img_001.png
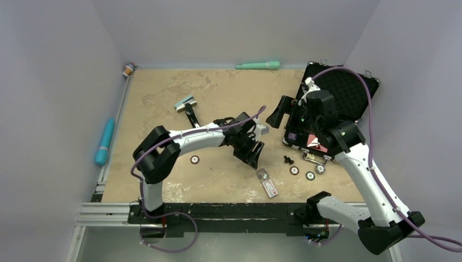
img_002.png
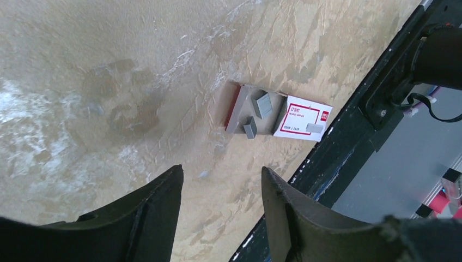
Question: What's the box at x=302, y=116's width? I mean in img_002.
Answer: 1.5 inches or so.

